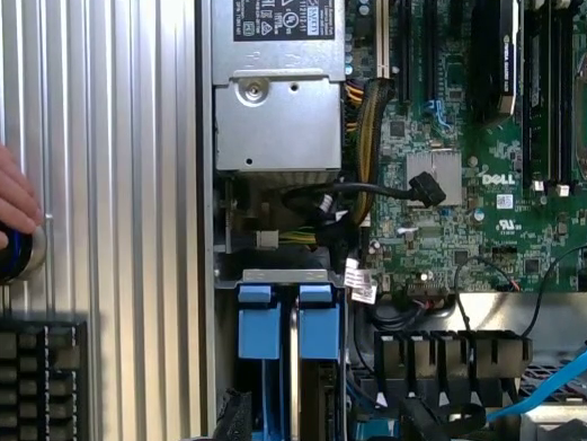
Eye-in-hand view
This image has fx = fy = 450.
(1) Work out how far pixel (474, 190) is from the camera's viewpoint. Answer in a sentence.
Solution: It's roughly 36.8 centimetres from the lens.
(2) Q: distance between pixel (433, 219) and pixel (474, 190)? Tell me briefly.
Solution: Around 4.2 centimetres.
(3) Seen from the camera, which is farther off, pixel (426, 58) or pixel (304, 37)? Answer in a sentence.
Solution: Pixel (426, 58) is further away.
(4) i need the depth for pixel (61, 245)
Tell me briefly.
Solution: Maybe 39.5 centimetres.
(5) please estimate depth for pixel (433, 219)
Tell me briefly.
Solution: Maybe 36.9 centimetres.
(6) the depth at pixel (430, 27)? Tell me briefly.
Solution: Approximately 36.7 centimetres.
(7) Camera distance of pixel (17, 422)? Answer in a sentence.
Solution: I'd estimate 35.7 centimetres.
(8) Length of the straight line joining pixel (61, 245) and pixel (426, 58)? Answer in a sentence.
Solution: My estimate is 35.5 centimetres.
